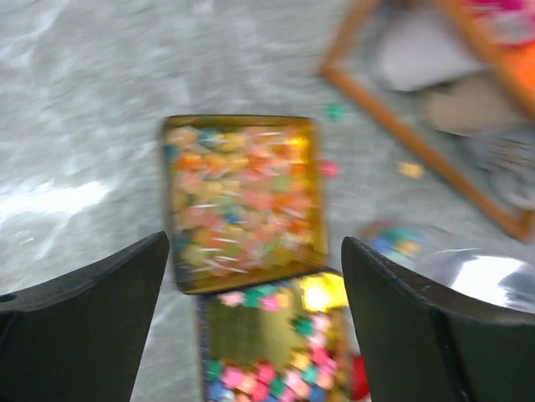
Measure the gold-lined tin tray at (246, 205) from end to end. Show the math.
Real span ≈ 17.7 cm
Edge pixels: (238, 116), (252, 283)
Span in pixels = √((252 − 238)² + (283 − 116)²) = 168 px
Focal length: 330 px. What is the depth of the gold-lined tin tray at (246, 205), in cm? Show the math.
Distance from the camera = focal length × real span ÷ span in pixels = 330 × 17.7 ÷ 168 = 34.8 cm
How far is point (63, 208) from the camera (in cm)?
31.4
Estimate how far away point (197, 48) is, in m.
0.36
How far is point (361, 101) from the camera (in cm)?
42.5
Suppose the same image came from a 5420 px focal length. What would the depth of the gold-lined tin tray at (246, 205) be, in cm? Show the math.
Distance from the camera = focal length × real span ÷ span in pixels = 5420 × 17.7 ÷ 168 = 571.0 cm
